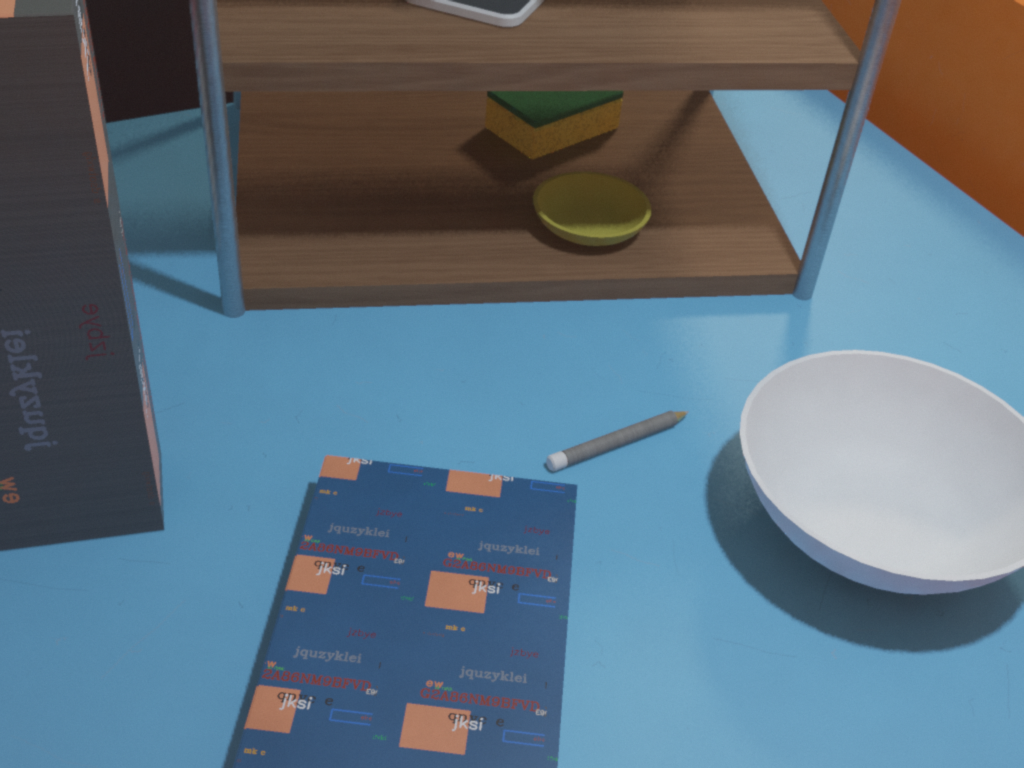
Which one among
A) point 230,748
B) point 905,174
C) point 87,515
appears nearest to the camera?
point 230,748

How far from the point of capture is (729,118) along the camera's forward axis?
3.287 feet

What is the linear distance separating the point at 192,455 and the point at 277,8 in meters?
0.27

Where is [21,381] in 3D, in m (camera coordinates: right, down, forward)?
(-0.221, -0.001, 0.542)

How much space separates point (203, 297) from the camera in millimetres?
774

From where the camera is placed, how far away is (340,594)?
57.5 centimetres

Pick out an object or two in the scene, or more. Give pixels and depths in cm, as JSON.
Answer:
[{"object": "bowl", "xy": [889, 470], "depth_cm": 69.4}]

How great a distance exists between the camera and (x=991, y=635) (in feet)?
2.02

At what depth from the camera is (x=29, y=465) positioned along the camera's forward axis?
0.58 metres

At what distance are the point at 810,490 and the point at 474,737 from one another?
0.26 meters

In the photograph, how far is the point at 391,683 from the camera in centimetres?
54.0

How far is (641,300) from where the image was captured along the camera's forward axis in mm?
806

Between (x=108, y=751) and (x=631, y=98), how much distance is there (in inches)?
25.85

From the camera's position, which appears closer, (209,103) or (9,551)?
(9,551)

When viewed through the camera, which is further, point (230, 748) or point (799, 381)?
point (799, 381)

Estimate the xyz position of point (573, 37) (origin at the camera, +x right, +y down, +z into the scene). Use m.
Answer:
(0.036, -0.203, 0.707)

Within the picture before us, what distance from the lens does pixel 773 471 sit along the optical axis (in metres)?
0.67

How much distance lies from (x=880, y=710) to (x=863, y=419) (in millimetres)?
187
